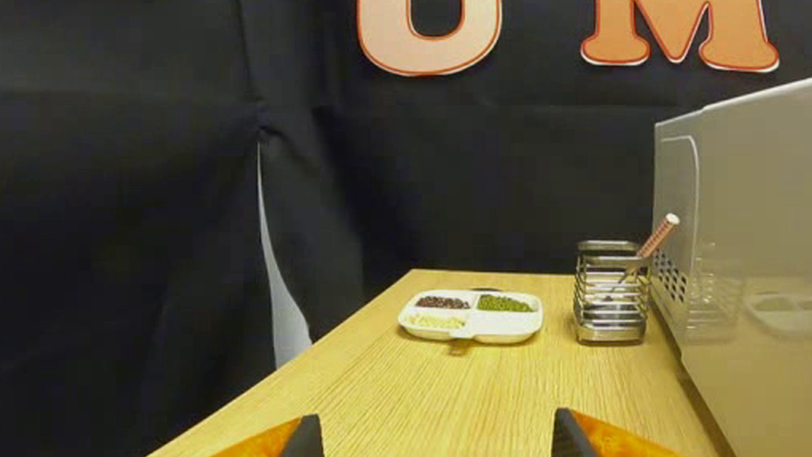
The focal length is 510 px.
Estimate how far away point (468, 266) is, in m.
0.962
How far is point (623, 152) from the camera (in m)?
0.836
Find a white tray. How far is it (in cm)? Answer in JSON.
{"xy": [495, 327], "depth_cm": 52.5}
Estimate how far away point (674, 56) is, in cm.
78.4
